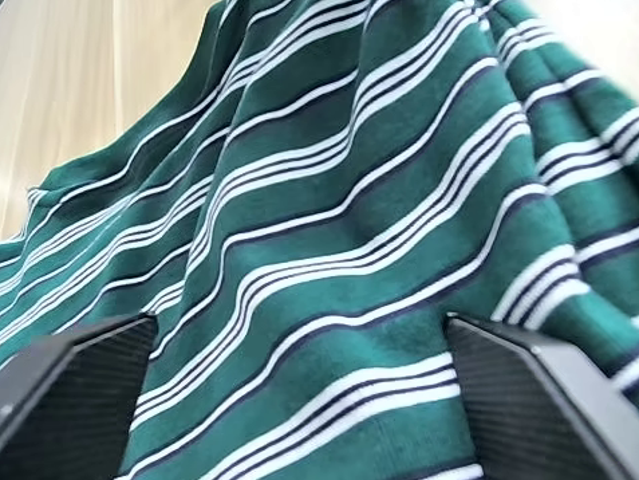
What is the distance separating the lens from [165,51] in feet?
0.787

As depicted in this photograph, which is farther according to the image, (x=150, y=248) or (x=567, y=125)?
(x=150, y=248)

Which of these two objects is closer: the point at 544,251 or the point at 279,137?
the point at 544,251

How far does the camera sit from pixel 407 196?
0.103 m

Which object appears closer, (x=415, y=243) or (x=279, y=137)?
(x=415, y=243)

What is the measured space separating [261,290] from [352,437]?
0.145 feet

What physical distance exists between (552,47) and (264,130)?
0.079m

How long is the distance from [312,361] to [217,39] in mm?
156

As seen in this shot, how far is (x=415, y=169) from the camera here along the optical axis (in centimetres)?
10.7

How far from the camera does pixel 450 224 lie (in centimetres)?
9.7

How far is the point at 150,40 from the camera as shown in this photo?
0.257m

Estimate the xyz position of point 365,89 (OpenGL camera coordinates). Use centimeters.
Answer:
(1.3, 4.3, -12.3)

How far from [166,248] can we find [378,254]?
0.332ft

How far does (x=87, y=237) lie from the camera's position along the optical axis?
21.1cm

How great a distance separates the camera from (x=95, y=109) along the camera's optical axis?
26.4cm

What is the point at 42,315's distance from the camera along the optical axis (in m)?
0.189

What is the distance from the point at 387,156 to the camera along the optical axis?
11.1 centimetres

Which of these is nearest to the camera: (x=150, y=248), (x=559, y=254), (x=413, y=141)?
(x=559, y=254)

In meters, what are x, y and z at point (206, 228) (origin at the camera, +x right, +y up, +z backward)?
(-0.037, 0.004, -0.133)

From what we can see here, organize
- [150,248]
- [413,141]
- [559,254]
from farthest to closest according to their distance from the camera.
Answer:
1. [150,248]
2. [413,141]
3. [559,254]

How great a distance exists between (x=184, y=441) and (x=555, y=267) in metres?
0.103

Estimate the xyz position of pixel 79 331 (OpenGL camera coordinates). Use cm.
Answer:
(-4.4, -1.7, -7.1)

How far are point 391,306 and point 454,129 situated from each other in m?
0.047
